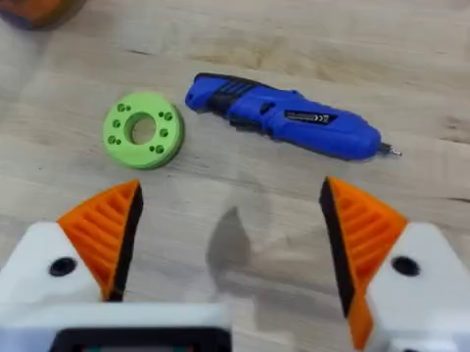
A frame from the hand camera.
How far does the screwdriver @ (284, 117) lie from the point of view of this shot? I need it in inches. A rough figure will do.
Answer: around 14in
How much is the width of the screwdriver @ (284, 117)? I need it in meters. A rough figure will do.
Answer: around 0.05m
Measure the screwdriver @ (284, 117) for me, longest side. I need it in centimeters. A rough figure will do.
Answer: around 22cm
